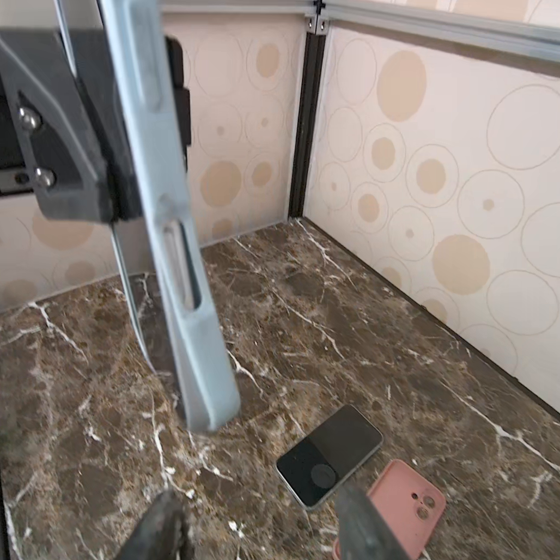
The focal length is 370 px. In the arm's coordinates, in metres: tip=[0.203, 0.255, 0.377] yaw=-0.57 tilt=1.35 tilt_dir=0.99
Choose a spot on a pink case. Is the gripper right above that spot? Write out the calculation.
Pink case: at (411, 504)
Where the gripper would land: below the image
Error right in the image ≈ 0.208 m
Error up in the image ≈ 0.151 m
Image right, in the arm's axes = (cos(yaw), sin(yaw)) = (cos(-0.57), sin(-0.57)) = (0.842, -0.540)
Image up, in the arm's axes = (-sin(yaw), cos(yaw)) = (0.540, 0.842)
Move = error right * image right + error up * image up = 0.208 * (0.842, -0.540) + 0.151 * (0.540, 0.842) = (0.257, 0.015) m
New position = tip + move = (0.203, 0.255) + (0.257, 0.015) = (0.460, 0.270) m
Length of the move = sqrt(0.257^2 + 0.015^2) = 0.257 m
Lined up (within 0.02 m)? 0.257 >= 0.02, so no
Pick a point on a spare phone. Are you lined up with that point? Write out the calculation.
Spare phone: at (329, 462)
Where the gripper would land: below the image
Error right in the image ≈ 0.114 m
Error up in the image ≈ 0.197 m
Image right, in the arm's axes = (cos(yaw), sin(yaw)) = (cos(-0.57), sin(-0.57)) = (0.842, -0.540)
Image up, in the arm's axes = (-sin(yaw), cos(yaw)) = (0.540, 0.842)
Move = error right * image right + error up * image up = 0.114 * (0.842, -0.540) + 0.197 * (0.540, 0.842) = (0.202, 0.104) m
New position = tip + move = (0.203, 0.255) + (0.202, 0.104) = (0.405, 0.359) m
Length of the move = sqrt(0.202^2 + 0.104^2) = 0.227 m
Lined up (within 0.02 m)? 0.227 >= 0.02, so no
